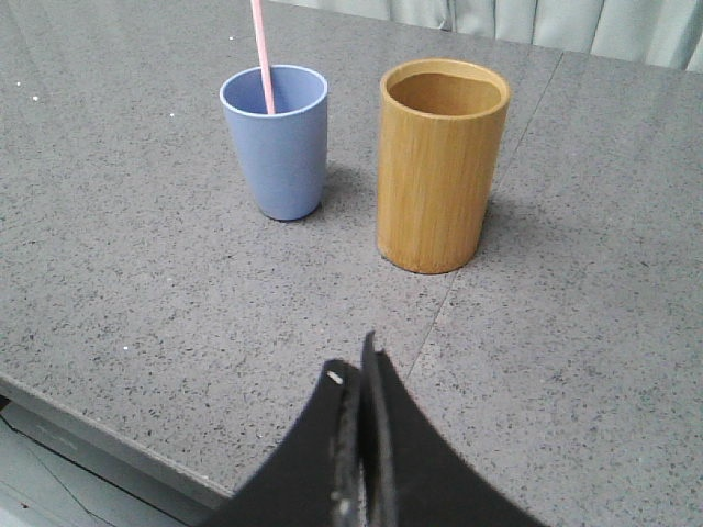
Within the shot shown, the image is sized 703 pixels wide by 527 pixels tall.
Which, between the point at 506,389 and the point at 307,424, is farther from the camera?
the point at 506,389

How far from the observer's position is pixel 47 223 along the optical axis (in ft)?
1.486

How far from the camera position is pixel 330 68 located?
658mm

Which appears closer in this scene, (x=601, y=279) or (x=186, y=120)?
(x=601, y=279)

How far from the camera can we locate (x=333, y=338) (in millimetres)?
361

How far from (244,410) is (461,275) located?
0.600ft

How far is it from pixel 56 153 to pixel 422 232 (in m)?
0.378

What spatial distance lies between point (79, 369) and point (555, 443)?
292 mm

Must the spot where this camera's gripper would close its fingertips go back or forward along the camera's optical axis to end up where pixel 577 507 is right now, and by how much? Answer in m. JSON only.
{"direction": "forward", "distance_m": 0.164}

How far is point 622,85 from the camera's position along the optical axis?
2.015ft

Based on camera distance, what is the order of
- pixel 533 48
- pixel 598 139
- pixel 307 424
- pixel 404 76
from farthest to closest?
pixel 533 48
pixel 598 139
pixel 404 76
pixel 307 424

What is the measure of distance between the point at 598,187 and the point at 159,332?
1.250ft

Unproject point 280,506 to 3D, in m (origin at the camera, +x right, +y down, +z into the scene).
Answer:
(-0.008, 0.030, 0.065)

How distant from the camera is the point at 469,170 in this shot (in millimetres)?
341

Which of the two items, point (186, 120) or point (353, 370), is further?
point (186, 120)

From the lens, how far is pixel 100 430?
0.318 metres

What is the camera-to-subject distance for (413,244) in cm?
38.4

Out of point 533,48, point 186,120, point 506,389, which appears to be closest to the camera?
point 506,389

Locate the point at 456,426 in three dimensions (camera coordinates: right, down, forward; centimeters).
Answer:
(6.3, 10.2, 31.4)

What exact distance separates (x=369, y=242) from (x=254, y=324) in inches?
4.55

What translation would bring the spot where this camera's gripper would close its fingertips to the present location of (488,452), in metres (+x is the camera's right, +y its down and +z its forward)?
(0.075, 0.080, 0.186)

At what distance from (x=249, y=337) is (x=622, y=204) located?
32.8 centimetres

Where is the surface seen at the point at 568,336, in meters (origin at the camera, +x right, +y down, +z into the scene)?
(0.146, 0.057, 0.361)

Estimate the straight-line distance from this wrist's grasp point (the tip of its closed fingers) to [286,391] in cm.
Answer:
22.7

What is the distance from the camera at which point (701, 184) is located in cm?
48.0

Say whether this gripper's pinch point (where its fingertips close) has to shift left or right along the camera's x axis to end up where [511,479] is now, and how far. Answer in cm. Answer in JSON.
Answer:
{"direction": "right", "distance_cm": 8.4}

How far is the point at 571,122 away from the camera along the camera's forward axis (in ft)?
1.833
